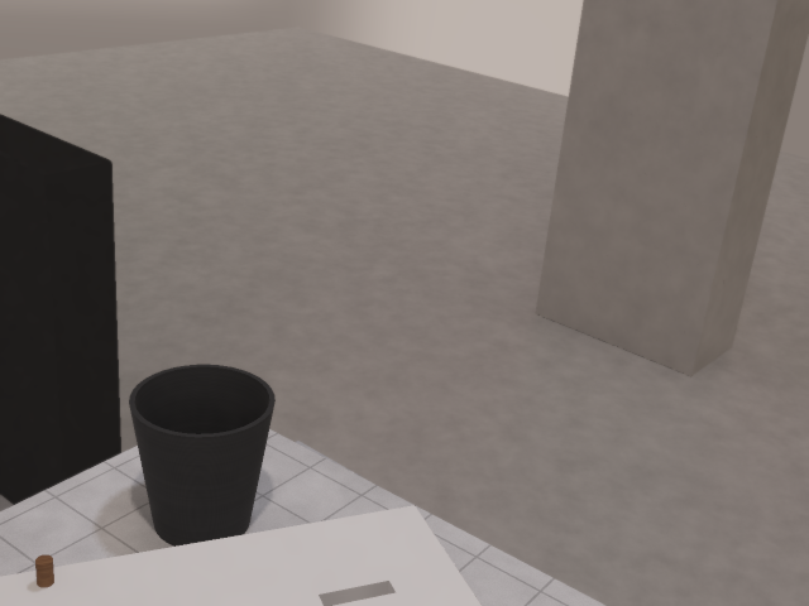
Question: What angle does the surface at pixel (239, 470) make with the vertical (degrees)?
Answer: about 8°

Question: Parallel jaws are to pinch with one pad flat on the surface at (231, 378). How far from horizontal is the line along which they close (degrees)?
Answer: about 9°

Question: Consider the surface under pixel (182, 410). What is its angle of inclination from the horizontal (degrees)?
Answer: about 81°

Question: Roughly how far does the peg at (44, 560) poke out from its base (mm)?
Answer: about 11 millimeters

